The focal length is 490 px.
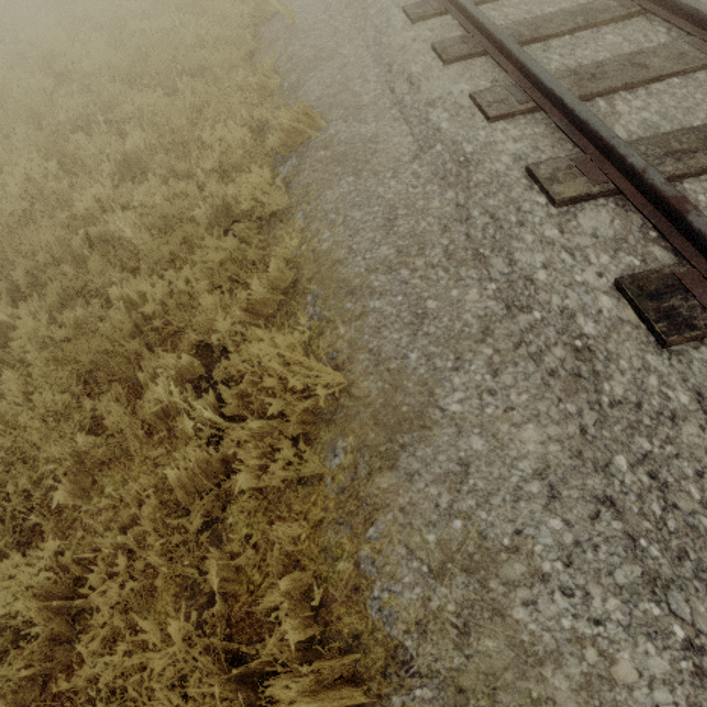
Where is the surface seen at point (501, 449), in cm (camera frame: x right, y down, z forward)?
(74, 49, 261)

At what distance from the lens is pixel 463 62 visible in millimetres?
4838

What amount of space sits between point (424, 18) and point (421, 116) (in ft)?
6.55

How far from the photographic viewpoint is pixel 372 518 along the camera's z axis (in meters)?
2.62

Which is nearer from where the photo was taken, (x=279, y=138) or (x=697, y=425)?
(x=697, y=425)

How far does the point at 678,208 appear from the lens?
2940 millimetres

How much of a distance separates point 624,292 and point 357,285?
63.0 inches

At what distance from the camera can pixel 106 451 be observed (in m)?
3.40

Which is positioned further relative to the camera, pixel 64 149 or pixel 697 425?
pixel 64 149

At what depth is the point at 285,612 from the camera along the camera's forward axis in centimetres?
251

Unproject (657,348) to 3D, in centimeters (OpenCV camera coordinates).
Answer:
(155, -4, 269)

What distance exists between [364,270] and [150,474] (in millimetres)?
2085

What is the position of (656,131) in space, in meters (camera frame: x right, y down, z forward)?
(2.21, -1.66, 3.76)

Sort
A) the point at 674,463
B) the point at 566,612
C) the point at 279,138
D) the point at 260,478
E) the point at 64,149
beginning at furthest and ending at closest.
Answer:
the point at 64,149
the point at 279,138
the point at 260,478
the point at 674,463
the point at 566,612

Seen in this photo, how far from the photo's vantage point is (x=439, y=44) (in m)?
5.04

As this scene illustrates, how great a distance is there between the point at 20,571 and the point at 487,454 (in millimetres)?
2670

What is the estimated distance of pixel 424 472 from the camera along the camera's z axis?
2591 mm

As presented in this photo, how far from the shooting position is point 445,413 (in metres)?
2.76

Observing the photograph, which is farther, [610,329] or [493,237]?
[493,237]

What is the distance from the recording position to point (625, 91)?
4129 mm

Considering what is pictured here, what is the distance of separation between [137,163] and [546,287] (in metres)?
5.02

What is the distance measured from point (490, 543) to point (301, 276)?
7.90 ft

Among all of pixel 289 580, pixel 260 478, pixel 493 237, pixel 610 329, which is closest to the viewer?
pixel 289 580
